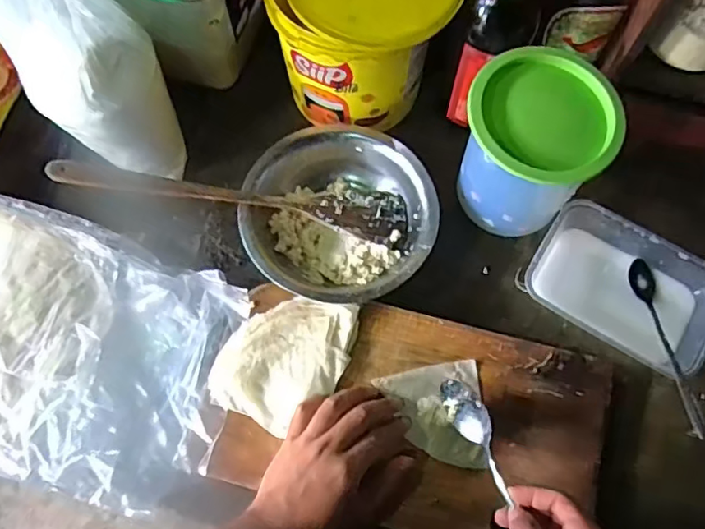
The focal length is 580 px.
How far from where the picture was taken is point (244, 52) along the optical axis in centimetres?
62.1

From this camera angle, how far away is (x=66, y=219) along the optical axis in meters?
0.570

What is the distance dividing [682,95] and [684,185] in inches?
4.70

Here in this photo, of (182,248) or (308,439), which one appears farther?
(182,248)

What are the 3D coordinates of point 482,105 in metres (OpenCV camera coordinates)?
(0.108, -0.132, 0.478)

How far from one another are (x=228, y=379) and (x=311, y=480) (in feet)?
0.404

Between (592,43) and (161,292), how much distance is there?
1.577 feet

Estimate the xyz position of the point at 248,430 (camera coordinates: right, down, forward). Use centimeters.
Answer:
(-9.4, 15.1, 52.2)

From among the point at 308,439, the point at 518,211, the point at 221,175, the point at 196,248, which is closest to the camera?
the point at 308,439

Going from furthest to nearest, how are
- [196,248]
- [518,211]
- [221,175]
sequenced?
[221,175] → [196,248] → [518,211]

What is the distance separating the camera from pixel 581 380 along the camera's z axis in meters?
0.530

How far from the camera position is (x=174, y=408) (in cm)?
52.7

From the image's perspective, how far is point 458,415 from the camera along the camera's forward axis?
50.0cm

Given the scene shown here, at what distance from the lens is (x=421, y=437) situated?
517mm

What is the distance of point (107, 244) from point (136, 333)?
0.098m

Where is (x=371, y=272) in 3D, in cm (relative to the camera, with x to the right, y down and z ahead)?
(1.9, 0.8, 56.3)

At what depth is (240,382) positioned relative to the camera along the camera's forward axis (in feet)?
1.709

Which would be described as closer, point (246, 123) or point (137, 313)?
point (137, 313)

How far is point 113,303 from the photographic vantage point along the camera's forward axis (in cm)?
55.8

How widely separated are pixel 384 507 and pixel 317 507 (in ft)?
0.221

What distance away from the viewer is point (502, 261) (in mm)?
587

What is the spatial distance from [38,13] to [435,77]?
1.256 feet

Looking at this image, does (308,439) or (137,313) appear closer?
(308,439)
